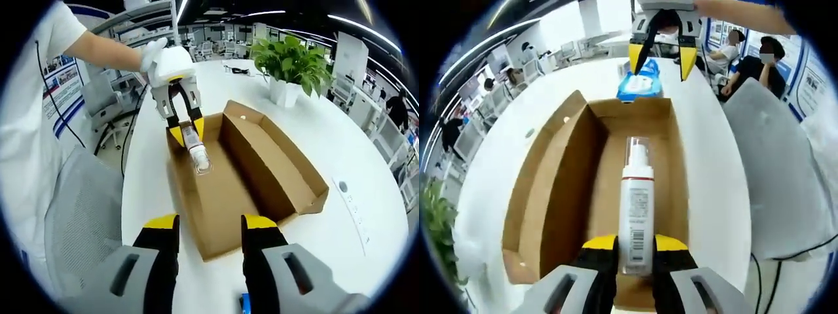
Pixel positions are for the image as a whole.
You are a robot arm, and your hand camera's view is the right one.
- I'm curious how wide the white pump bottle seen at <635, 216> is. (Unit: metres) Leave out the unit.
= 0.027
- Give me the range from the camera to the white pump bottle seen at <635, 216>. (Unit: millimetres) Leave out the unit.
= 103
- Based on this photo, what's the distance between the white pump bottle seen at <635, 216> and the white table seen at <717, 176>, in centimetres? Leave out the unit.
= 20.8
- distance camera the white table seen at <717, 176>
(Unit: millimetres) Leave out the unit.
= 236
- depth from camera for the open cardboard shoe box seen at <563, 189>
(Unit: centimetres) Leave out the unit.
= 17.1
